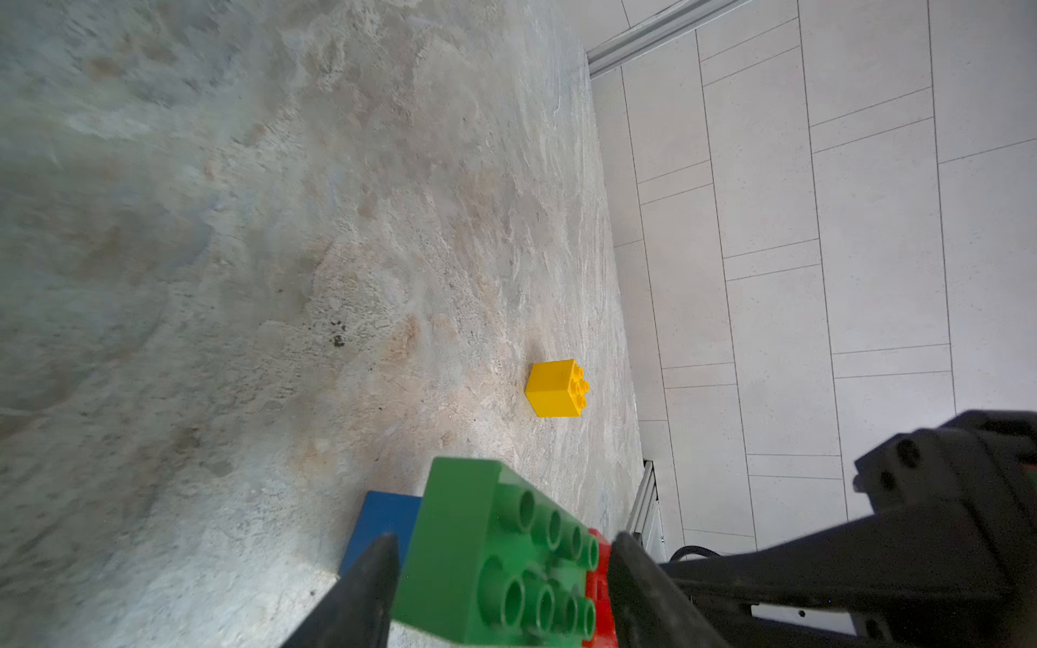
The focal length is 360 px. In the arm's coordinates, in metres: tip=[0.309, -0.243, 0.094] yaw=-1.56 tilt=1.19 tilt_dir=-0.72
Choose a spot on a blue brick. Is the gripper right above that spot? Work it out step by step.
Blue brick: pixel (388, 515)
Spot straight below the gripper: (503, 545)
Gap right in the picture ~ 0.018 m (measured in the arm's xy plane; from this camera angle, the point appears left of the landing spot)
Gap up in the picture ~ 0.001 m
Picture right, in the arm's axes = (cos(yaw), sin(yaw)) = (cos(-1.56), sin(-1.56)) = (0.011, -1.000)
Picture up, in the arm's axes = (-sin(yaw), cos(yaw)) = (1.000, 0.011)
Move = gap right * picture right + gap up * picture up = 0.018 * (0.011, -1.000) + 0.001 * (1.000, 0.011) = (0.001, -0.018) m
Goal = tip + move = (0.309, -0.243) + (0.001, -0.018) = (0.310, -0.261) m
Distance to move = sqrt(0.001**2 + (-0.018)**2) = 0.018 m
Lined up (within 0.02 m)? 0.018 < 0.02, so yes
